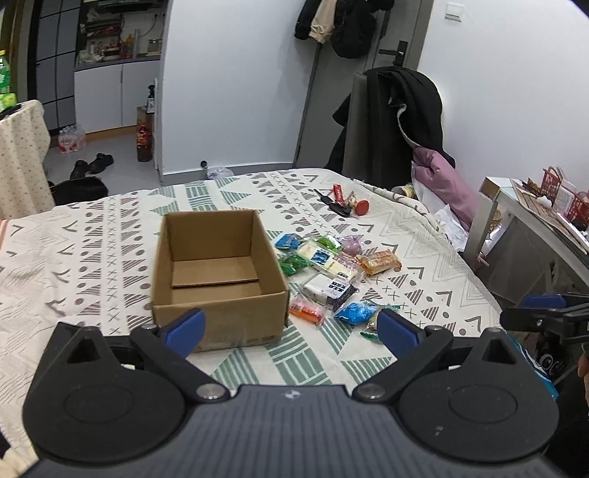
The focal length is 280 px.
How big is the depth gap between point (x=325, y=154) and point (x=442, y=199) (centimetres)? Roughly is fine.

87

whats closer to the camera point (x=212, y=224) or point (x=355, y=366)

point (x=355, y=366)

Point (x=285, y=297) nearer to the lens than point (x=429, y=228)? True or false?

true

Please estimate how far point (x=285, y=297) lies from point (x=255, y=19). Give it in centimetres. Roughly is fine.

158

